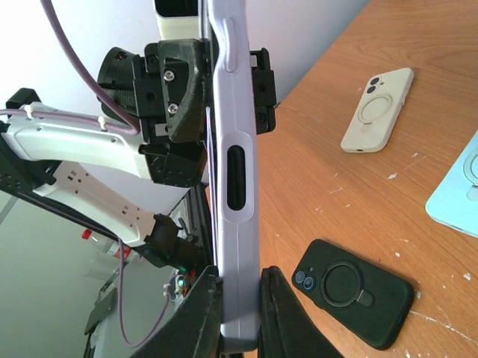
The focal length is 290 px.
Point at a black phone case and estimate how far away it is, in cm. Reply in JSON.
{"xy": [366, 297], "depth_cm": 31.4}
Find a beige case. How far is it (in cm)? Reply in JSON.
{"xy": [367, 134], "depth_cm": 44.3}
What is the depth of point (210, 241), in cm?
65.1
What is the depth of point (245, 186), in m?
0.085
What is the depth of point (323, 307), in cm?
34.9
